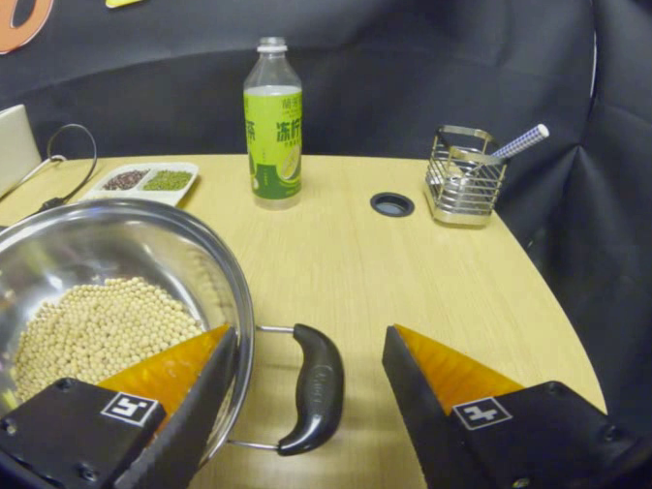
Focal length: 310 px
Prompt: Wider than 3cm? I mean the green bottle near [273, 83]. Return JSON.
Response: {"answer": true}

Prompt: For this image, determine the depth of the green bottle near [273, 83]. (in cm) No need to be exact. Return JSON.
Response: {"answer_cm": 29}

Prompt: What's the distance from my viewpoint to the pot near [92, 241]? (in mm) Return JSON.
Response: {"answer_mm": 230}

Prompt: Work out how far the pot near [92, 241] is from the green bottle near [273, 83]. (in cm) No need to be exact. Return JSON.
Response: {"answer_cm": 24}

